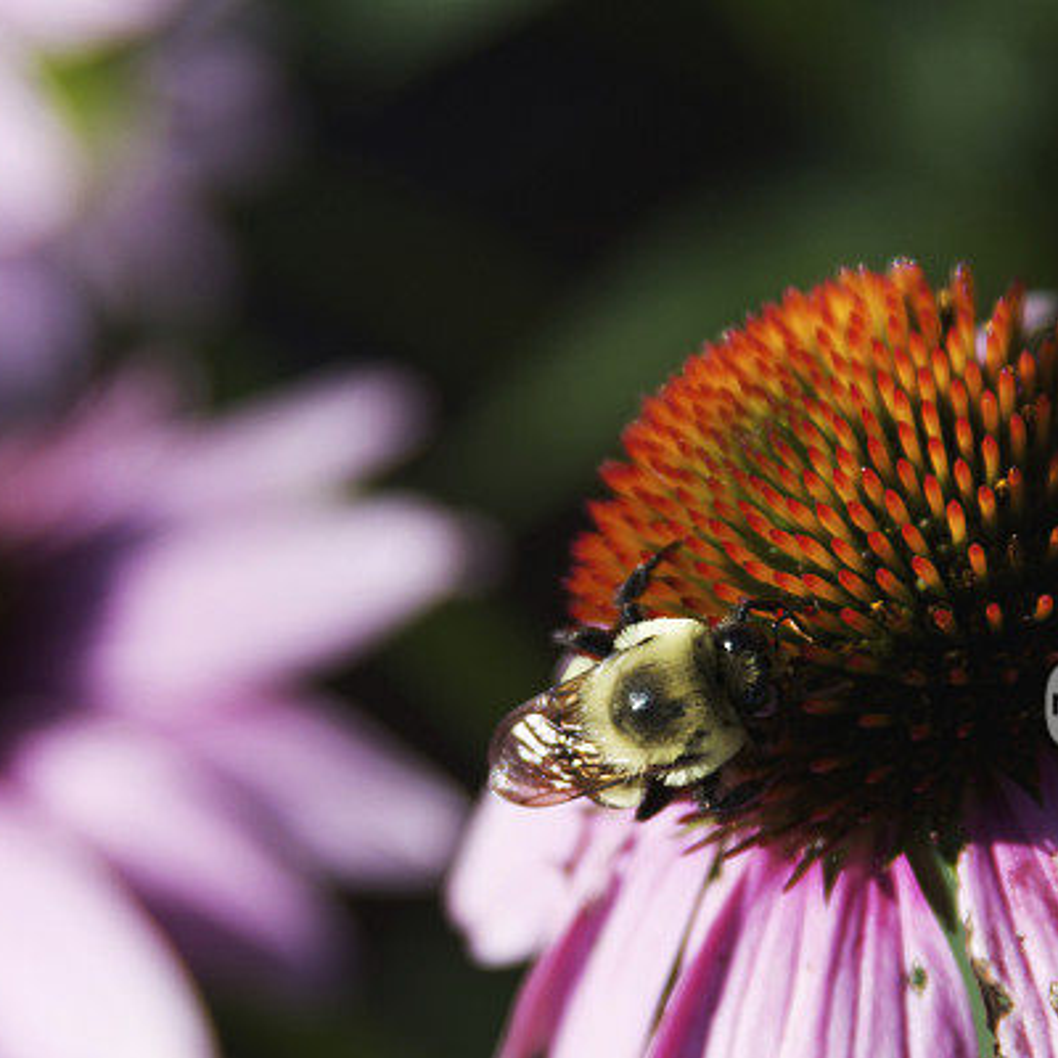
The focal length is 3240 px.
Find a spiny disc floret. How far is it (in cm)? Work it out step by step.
Position in the image: (882, 540)
Edge pixels: (882, 847), (887, 271)
Size in the image = √((887 - 882)² + (847 - 271)²) = 576 px
Real size ≈ 2.9 cm
Depth = focal length · real size / size in the image = 3240 · 2.9 / 576 = 16.3 cm
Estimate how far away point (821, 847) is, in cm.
16.3
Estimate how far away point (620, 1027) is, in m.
0.169
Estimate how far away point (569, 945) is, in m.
0.176
